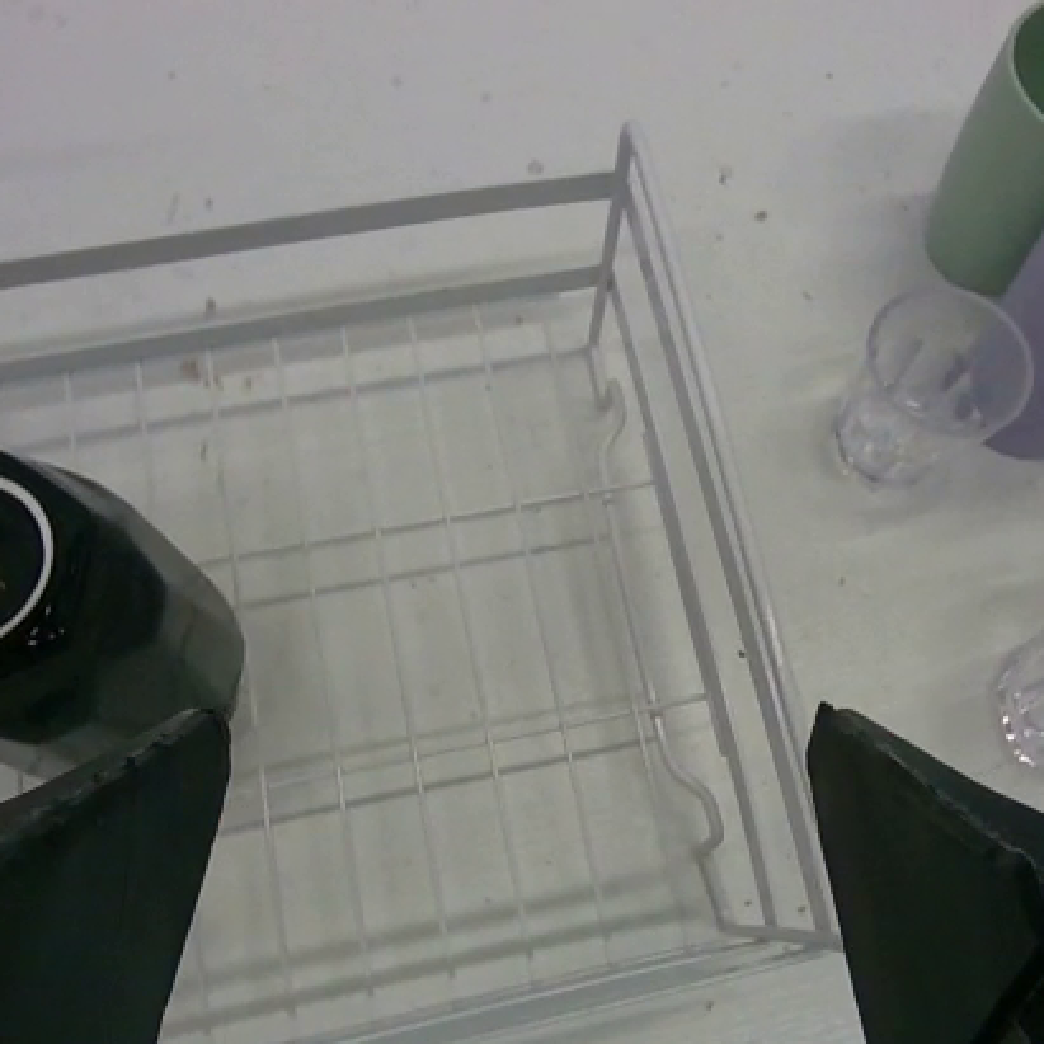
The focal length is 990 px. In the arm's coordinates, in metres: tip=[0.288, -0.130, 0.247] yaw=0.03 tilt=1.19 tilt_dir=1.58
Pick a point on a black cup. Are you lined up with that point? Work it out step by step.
Black cup: pixel (16, 610)
Spot straight below the gripper: (502, 901)
Gap right in the picture ≈ -0.115 m
Gap up in the picture ≈ 0.052 m
Picture right, in the arm's axes = (cos(yaw), sin(yaw)) = (cos(0.03), sin(0.03)) = (1.000, 0.030)
Picture up, in the arm's axes = (-sin(yaw), cos(yaw)) = (-0.030, 1.000)
Move = gap right · picture right + gap up · picture up = -0.115 · (1.000, 0.030) + 0.052 · (-0.030, 1.000) = (-0.117, 0.049) m
New position = tip + move = (0.288, -0.130) + (-0.117, 0.049) = (0.171, -0.081) m
Length of the move = √((-0.117)² + 0.049²) = 0.127 m
Lined up (within 0.02 m)? 0.127 ≥ 0.02, so no
